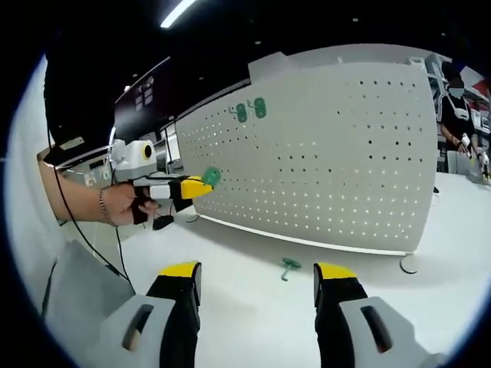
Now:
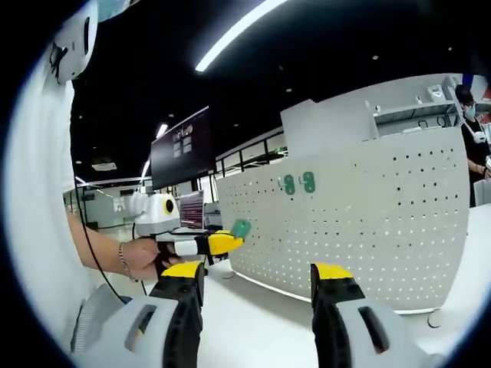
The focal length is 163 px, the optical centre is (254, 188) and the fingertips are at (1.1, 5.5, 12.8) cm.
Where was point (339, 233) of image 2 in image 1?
[306, 169]
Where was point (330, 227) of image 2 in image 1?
[296, 163]
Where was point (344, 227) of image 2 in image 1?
[310, 163]
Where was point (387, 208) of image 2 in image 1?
[349, 140]
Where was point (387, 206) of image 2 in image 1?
[348, 135]
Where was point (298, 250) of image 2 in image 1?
[264, 189]
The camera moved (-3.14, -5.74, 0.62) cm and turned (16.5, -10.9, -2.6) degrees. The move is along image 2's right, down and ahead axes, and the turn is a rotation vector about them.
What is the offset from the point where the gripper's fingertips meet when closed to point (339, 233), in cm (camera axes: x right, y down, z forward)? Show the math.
In image 1: (306, 169)
Lens distortion: too large to triangulate
Depth ≈ 28.5 cm
Right of the camera ≈ 16.9 cm
Down from the camera ≈ 9.0 cm
From the fingertips = (right, down, depth) - fingertips = (16.9, 9.0, 28.5) - (1.1, 5.5, 12.8) = (15.8, 3.5, 15.7) cm
If I closed now, would that point be between the fingertips? no
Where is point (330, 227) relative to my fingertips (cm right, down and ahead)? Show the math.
In image 1: (296, 163)
Lens distortion: too large to triangulate
Depth ≈ 29.9 cm
Right of the camera ≈ 15.3 cm
Down from the camera ≈ 7.9 cm
From the fingertips = (right, down, depth) - fingertips = (15.3, 7.9, 29.9) - (1.1, 5.5, 12.8) = (14.2, 2.4, 17.1) cm
If I closed now, would that point be between the fingertips? no
